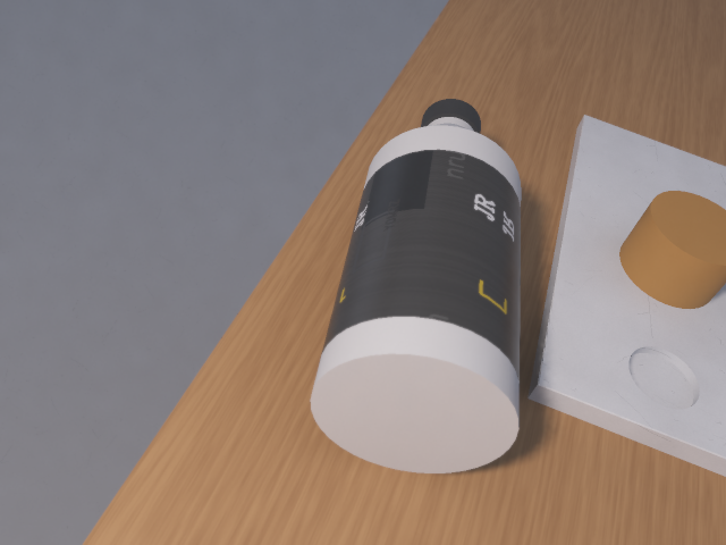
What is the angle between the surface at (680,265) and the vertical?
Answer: 0 degrees.
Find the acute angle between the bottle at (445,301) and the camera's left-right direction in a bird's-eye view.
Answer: 81 degrees.
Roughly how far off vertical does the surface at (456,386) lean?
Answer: 0 degrees.
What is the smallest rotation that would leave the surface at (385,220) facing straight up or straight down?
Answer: 45 degrees.
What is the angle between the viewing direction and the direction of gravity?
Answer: 44 degrees.
